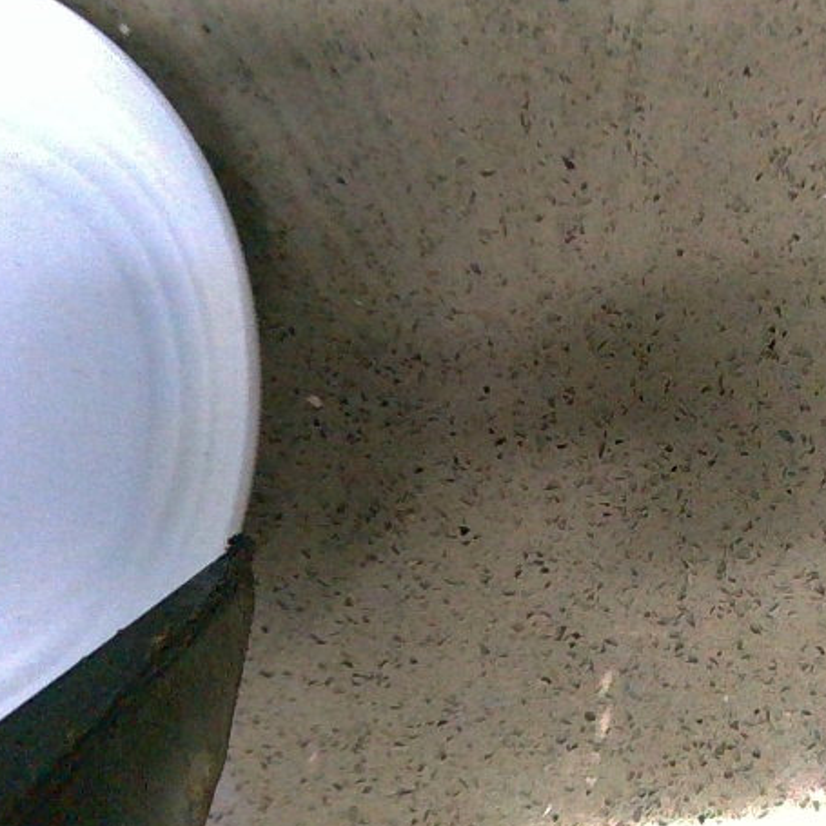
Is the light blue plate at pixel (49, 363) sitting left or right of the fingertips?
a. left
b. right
a
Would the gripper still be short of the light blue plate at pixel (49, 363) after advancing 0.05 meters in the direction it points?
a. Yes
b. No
a
